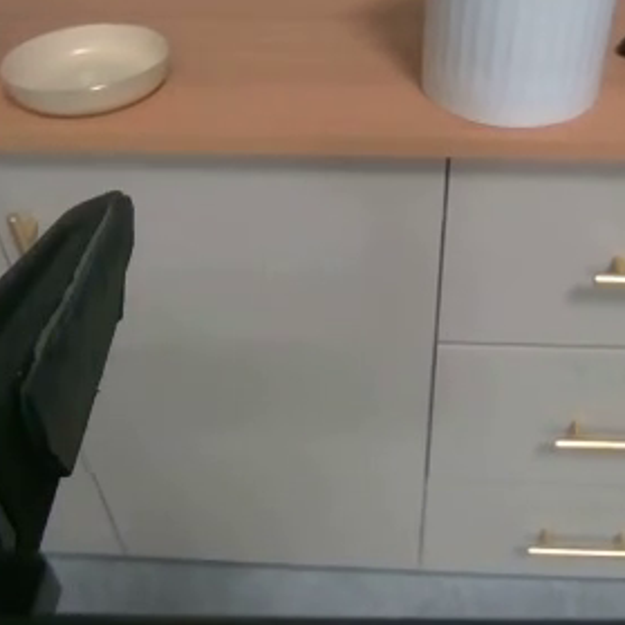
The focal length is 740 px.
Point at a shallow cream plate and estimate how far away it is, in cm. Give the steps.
Location: (84, 52)
Edge pixels: (1, 70), (166, 70)
Size in the image = 166 − 1 = 165 px
Real size ≈ 13.2 cm
Depth = focal length × real size / size in the image = 740 × 13.2 / 165 = 59.2 cm
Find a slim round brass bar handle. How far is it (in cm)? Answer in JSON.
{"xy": [19, 220], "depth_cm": 61.5}
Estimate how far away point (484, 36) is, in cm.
50.5
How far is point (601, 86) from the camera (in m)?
0.581
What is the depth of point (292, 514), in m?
0.887
